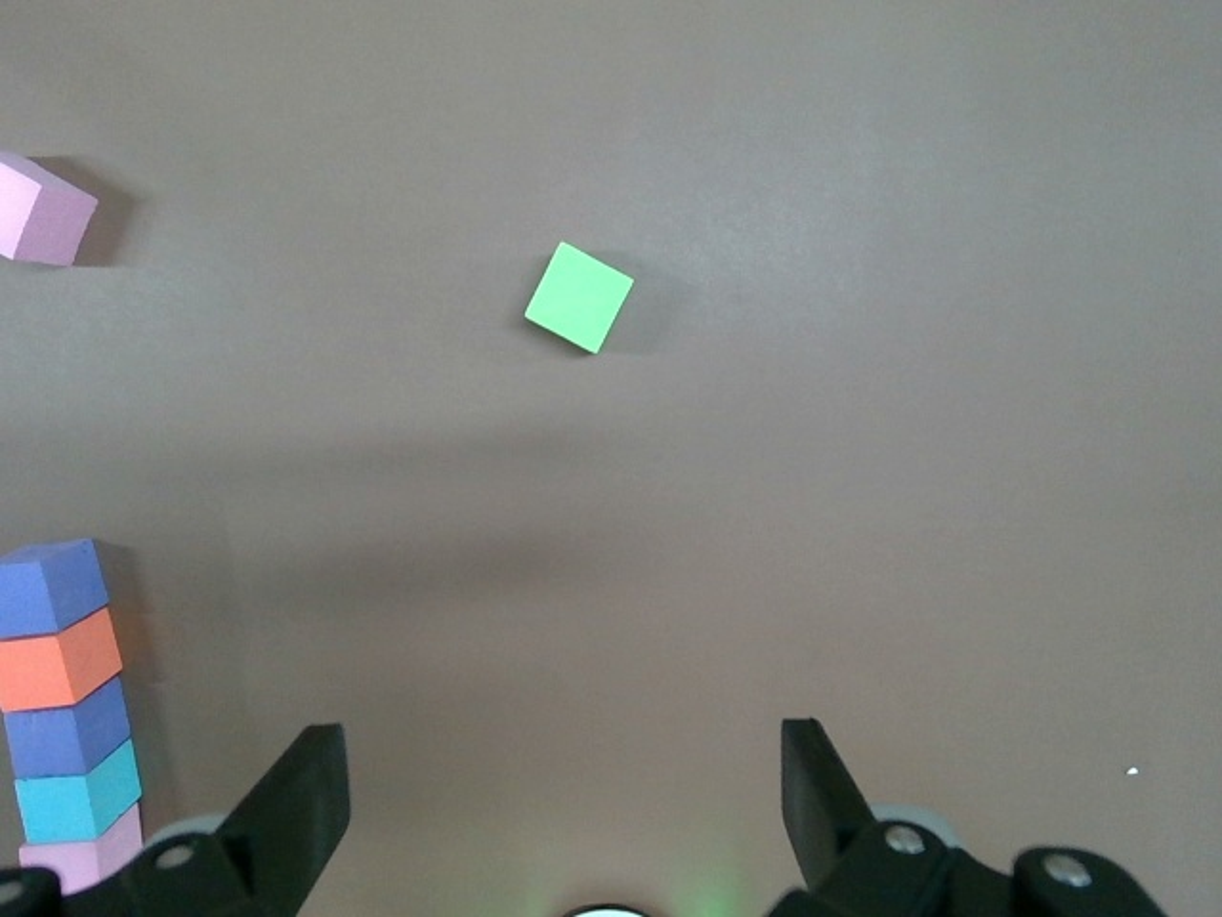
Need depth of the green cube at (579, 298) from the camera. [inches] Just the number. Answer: 21.3
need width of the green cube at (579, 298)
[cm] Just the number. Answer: 6.1
